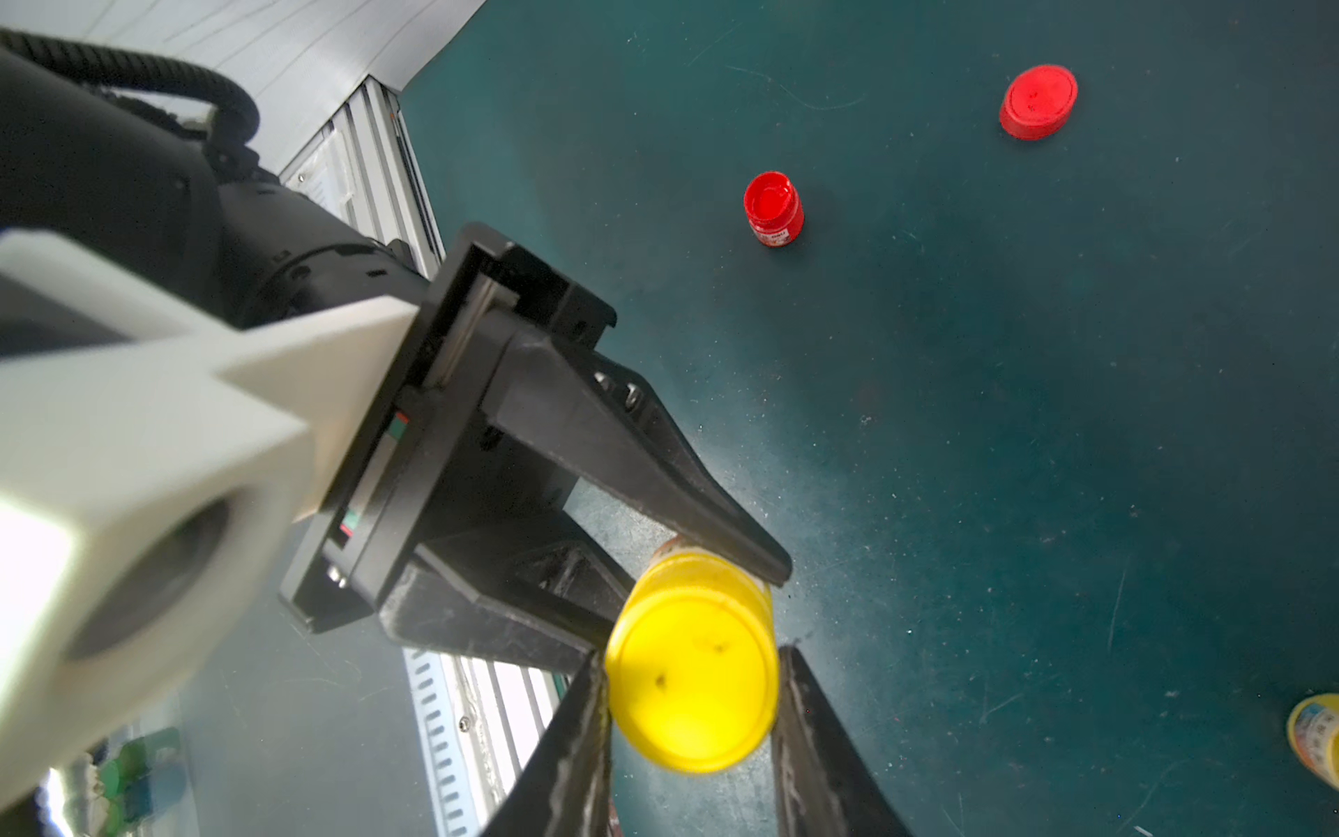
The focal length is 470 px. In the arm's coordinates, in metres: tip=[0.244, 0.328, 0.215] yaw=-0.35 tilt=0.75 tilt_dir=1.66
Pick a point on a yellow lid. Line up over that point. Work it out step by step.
Yellow lid: pixel (691, 689)
Going straight down, the gripper lands at: (683, 677)
Offset right in the image ≈ 0.006 m
Offset up in the image ≈ 0.002 m
Image right, in the arm's axes = (cos(yaw), sin(yaw)) = (cos(-0.35), sin(-0.35)) = (0.939, -0.343)
Image up, in the arm's axes = (-sin(yaw), cos(yaw)) = (0.343, 0.939)
Move = offset right × image right + offset up × image up = 0.006 × (0.939, -0.343) + 0.002 × (0.343, 0.939) = (0.006, 0.000) m
Goal = tip + move = (0.244, 0.328) + (0.006, 0.000) = (0.250, 0.328) m
Distance to move = √(0.006² + 0.000²) = 0.006 m
Lined up before moving (within 0.02 m)? 0.006 < 0.02, so yes
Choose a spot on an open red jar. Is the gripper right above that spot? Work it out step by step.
Open red jar: pixel (774, 208)
Going straight down, the gripper lands at: (683, 677)
Offset right in the image ≈ -0.008 m (measured parallel to the ground, though from here the point appears right of the landing spot)
Offset up in the image ≈ 0.203 m
Image right, in the arm's axes = (cos(yaw), sin(yaw)) = (cos(-0.35), sin(-0.35)) = (0.939, -0.343)
Image up, in the arm's axes = (-sin(yaw), cos(yaw)) = (0.343, 0.939)
Move = offset right × image right + offset up × image up = -0.008 × (0.939, -0.343) + 0.203 × (0.343, 0.939) = (0.062, 0.193) m
Goal = tip + move = (0.244, 0.328) + (0.062, 0.193) = (0.306, 0.521) m
Distance to move = √(0.062² + 0.193²) = 0.203 m
Lined up (within 0.02 m)? 0.203 ≥ 0.02, so no
